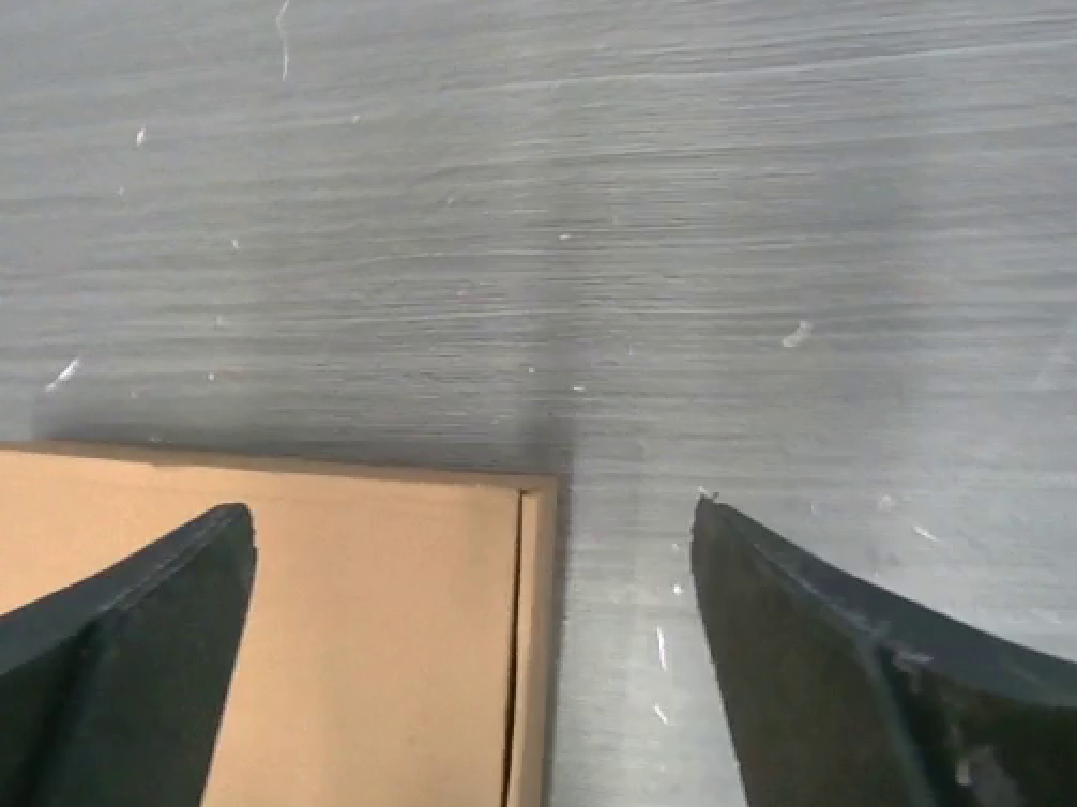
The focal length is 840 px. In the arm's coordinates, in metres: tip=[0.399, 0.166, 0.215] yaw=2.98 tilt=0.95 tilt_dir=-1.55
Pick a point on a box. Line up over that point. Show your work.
Box: at (375, 780)
Where the gripper would land: (598, 485)
Offset right in the picture: about -0.075 m
Offset up in the picture: about -0.106 m
Picture right, in the arm's axes = (cos(yaw), sin(yaw)) = (cos(2.98), sin(2.98)) = (-0.987, 0.161)
Picture up, in the arm's axes = (-sin(yaw), cos(yaw)) = (-0.161, -0.987)
Move = offset right * picture right + offset up * picture up = -0.075 * (-0.987, 0.161) + (-0.106) * (-0.161, -0.987) = (0.091, 0.093) m
New position = tip + move = (0.399, 0.166) + (0.091, 0.093) = (0.490, 0.259) m
Length of the move = sqrt(0.091^2 + 0.093^2) = 0.130 m
Lined up already (within 0.02 m)? 0.130 >= 0.02, so no
